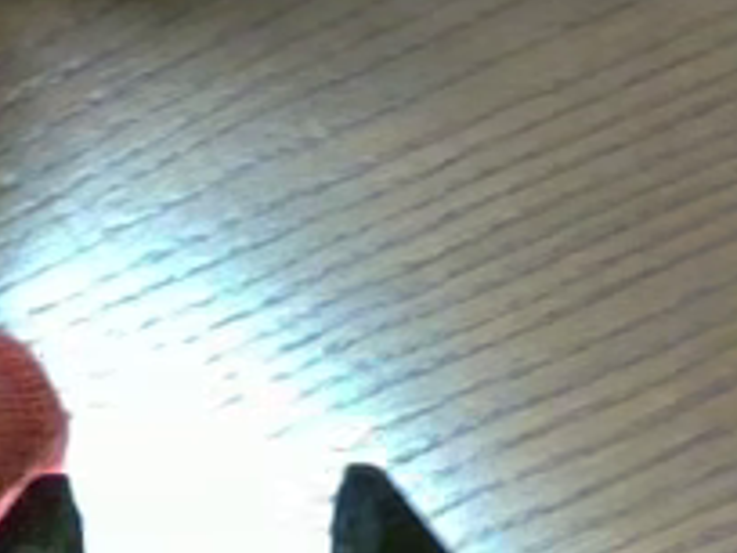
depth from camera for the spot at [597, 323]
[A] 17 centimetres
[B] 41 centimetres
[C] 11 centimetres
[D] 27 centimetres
[A]
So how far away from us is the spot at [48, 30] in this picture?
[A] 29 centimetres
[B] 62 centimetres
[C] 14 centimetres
[C]
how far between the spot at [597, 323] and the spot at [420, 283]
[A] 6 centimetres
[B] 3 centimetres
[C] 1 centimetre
[B]
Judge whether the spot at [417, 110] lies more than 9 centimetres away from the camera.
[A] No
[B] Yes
[B]
